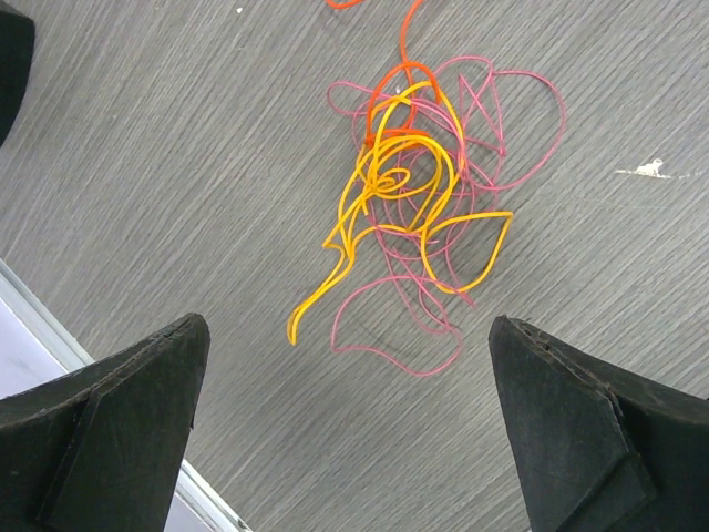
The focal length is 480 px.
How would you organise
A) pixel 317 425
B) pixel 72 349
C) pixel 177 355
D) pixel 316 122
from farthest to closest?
pixel 72 349
pixel 317 425
pixel 316 122
pixel 177 355

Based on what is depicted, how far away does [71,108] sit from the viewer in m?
0.309

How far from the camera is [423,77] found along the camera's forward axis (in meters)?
0.243

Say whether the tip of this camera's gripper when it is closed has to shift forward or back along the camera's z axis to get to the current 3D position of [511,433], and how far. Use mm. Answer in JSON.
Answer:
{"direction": "back", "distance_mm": 19}

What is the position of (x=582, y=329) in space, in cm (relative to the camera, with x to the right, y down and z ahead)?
(11.5, 3.2, 23.8)

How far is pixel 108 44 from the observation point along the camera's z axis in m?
0.294

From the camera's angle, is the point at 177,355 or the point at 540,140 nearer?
the point at 177,355

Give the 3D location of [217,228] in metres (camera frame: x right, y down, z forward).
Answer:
(-0.082, -0.022, 0.291)

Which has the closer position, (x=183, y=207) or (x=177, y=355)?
(x=177, y=355)

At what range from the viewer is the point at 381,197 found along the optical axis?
0.847 feet

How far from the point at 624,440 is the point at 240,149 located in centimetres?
24.9

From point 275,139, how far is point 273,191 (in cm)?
2.9

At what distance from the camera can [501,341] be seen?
5.41 inches

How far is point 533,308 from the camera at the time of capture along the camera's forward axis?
24.3 centimetres

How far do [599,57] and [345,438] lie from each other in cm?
24.3

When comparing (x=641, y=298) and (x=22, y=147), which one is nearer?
(x=641, y=298)

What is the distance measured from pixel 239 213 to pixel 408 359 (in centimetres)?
13.0

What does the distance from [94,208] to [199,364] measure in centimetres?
22.6

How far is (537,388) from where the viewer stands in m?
0.110

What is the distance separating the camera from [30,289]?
344 mm

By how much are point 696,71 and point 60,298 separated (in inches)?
15.56

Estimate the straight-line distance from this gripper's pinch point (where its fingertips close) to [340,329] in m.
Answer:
0.129

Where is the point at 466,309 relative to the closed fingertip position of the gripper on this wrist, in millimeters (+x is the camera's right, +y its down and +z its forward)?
(60, 5, 104)

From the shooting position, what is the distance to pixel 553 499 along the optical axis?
0.339ft

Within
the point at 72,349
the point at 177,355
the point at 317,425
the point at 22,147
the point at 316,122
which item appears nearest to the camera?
the point at 177,355

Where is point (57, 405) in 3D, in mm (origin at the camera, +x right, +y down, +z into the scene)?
(-49, 23, 79)

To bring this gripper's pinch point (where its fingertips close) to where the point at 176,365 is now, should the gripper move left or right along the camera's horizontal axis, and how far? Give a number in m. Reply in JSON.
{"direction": "left", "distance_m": 0.045}
